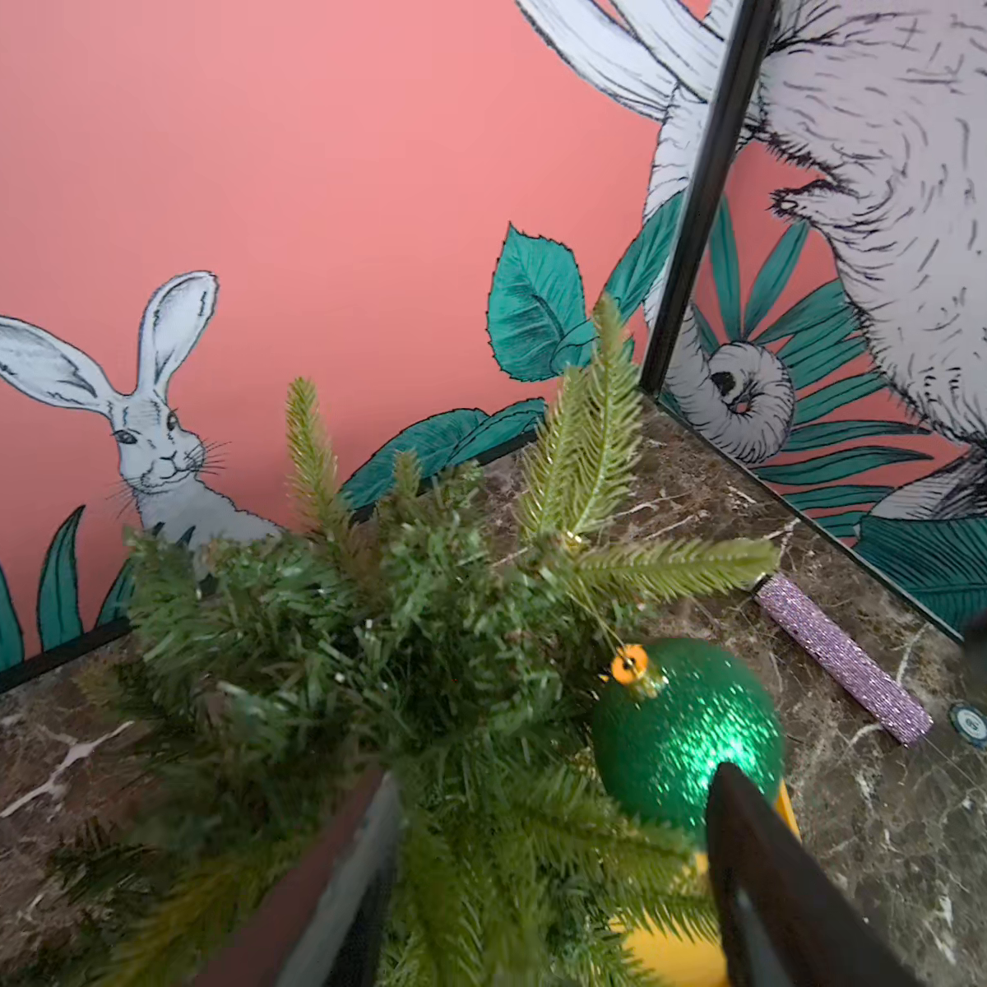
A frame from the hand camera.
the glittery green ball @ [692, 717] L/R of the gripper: Right
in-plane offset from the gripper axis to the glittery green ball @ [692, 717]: 0.040 m right; 0.039 m down
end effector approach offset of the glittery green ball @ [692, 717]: 0.049 m
